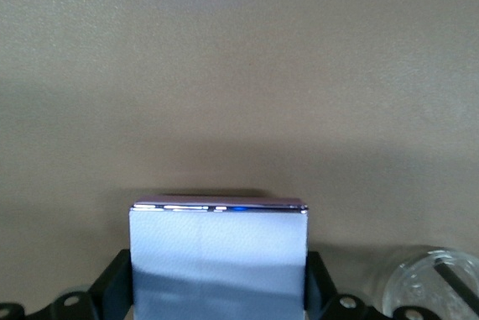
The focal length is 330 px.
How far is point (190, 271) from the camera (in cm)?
13.3
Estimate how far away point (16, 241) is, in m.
0.155
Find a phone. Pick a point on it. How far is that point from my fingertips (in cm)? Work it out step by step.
Where the fingertips would meet: at (223, 263), depth ≈ 16.4 cm
Phone: at (219, 261), depth ≈ 13.3 cm
Ahead = object depth - fingertip depth = 13.3 - 16.4 = -3.1 cm
Right of the fingertips ≈ 0.0 cm
Down from the fingertips ≈ -1.2 cm
Straight-line distance = √(ahead² + right² + down²) = √((-3.1)² + 0.0² + (-1.2)²) = 3.3 cm
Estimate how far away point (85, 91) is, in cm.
14.7
